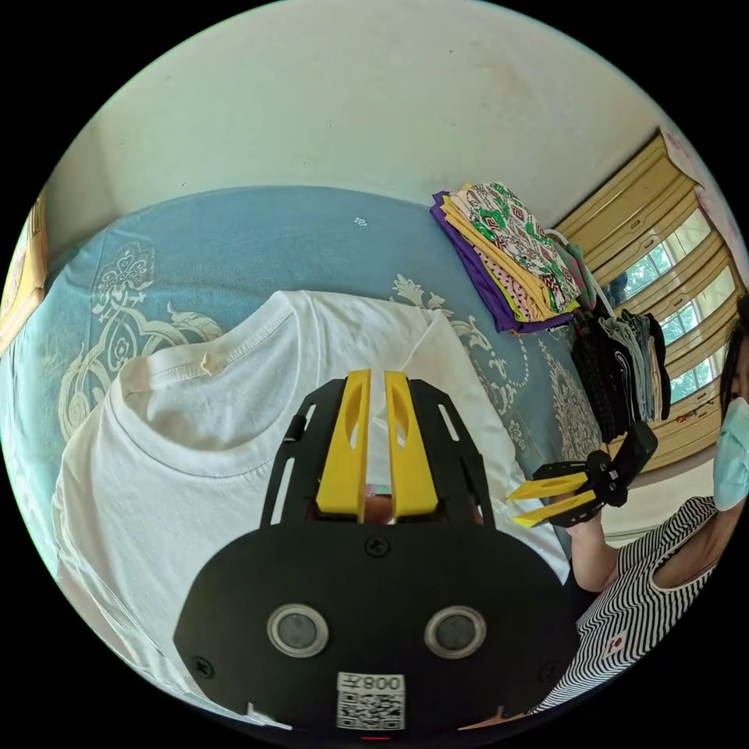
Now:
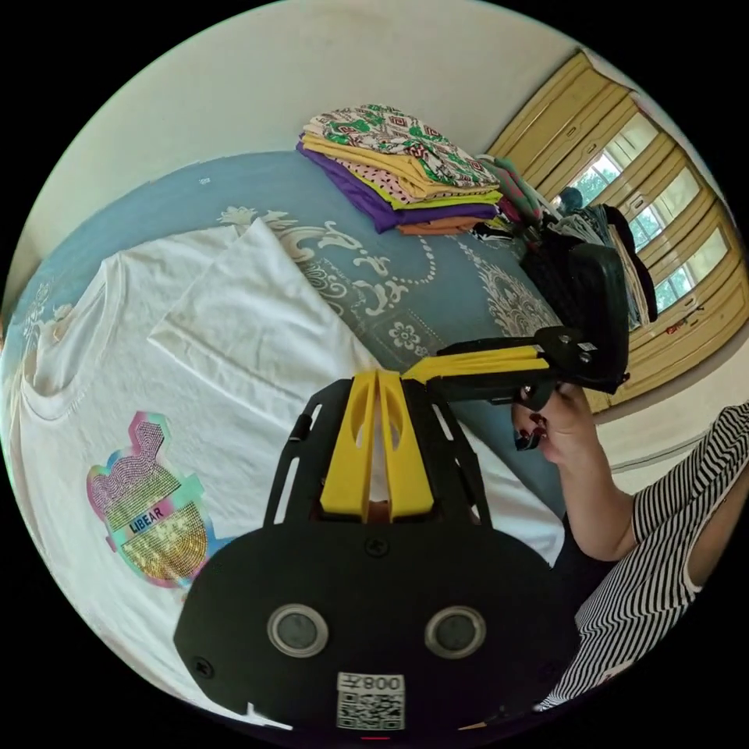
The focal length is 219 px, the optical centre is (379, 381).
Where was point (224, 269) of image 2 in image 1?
[427, 359]
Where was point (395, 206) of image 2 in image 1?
[518, 318]
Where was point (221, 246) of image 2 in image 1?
[416, 330]
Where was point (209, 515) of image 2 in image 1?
hidden
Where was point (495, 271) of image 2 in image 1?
[558, 367]
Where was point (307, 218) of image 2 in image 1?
[457, 309]
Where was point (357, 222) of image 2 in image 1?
[485, 319]
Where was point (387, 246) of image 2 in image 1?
[503, 346]
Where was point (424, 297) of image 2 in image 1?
[523, 399]
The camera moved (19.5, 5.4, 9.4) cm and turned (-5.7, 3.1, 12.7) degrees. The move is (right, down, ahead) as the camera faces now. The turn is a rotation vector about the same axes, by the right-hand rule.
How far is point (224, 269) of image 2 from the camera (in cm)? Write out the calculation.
Same point in image 1: (427, 359)
Lens distortion: too large to triangulate
Depth: about 17.9 cm
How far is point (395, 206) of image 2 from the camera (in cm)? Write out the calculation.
Same point in image 1: (518, 318)
Lens distortion: too large to triangulate
Depth: about 27.7 cm
